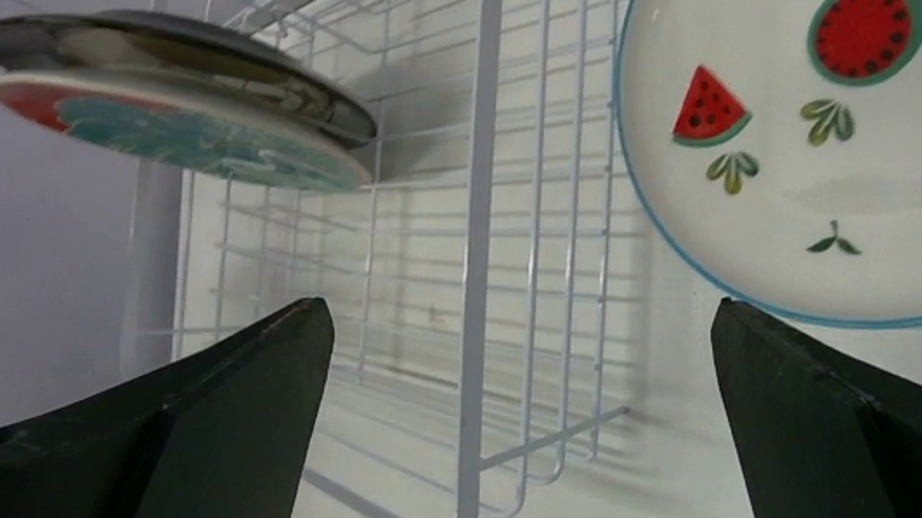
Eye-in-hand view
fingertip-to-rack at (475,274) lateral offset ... 0.015 m left
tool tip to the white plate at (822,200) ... 0.159 m
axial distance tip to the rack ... 0.058 m
